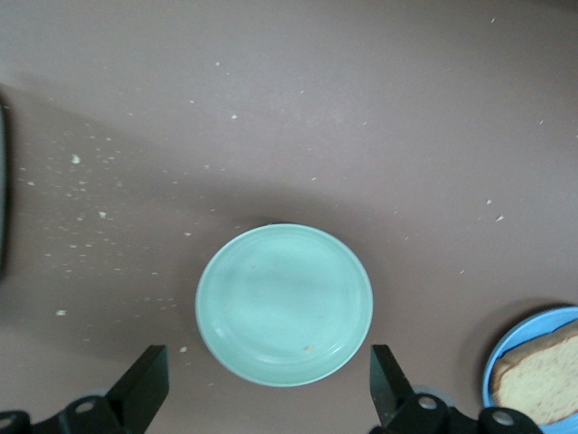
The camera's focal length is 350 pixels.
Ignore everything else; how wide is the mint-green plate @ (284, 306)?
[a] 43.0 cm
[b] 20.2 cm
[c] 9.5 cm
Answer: [b] 20.2 cm
